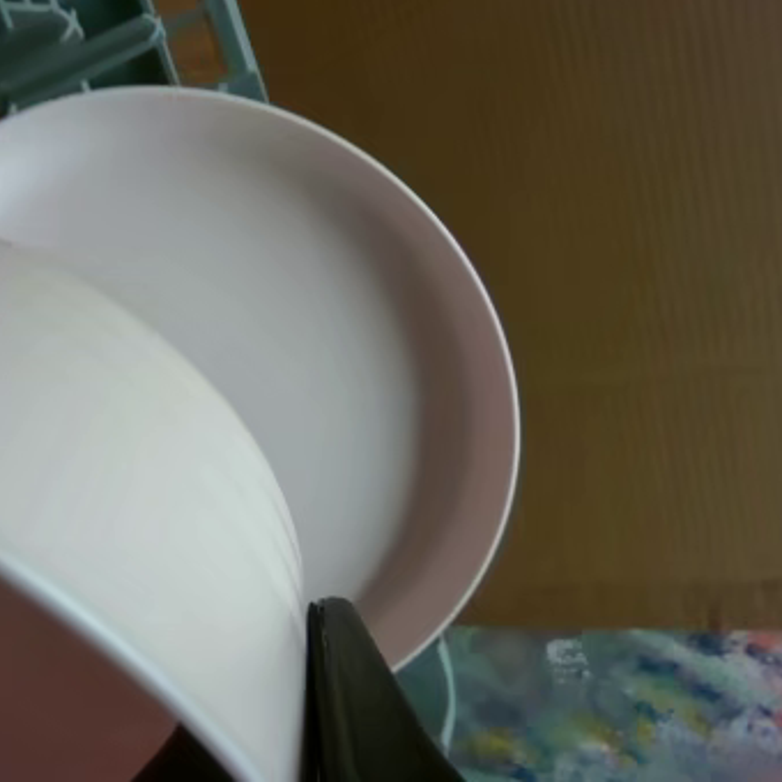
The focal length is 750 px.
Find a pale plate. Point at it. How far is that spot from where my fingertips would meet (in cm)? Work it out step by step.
Where the fingertips would meet: at (297, 639), depth ≈ 9.5 cm
Pale plate: at (196, 198), depth ≈ 19.5 cm
Forward = object depth − fingertip depth = 19.5 − 9.5 = 10.0 cm
Right of the fingertips ≈ -2.7 cm
Down from the fingertips ≈ -7.8 cm
Straight-line distance = √(forward² + right² + down²) = √(10.0² + (-2.7)² + (-7.8)²) = 13.0 cm
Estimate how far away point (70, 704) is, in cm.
12.1
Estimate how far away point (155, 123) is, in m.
0.181
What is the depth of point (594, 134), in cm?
44.2
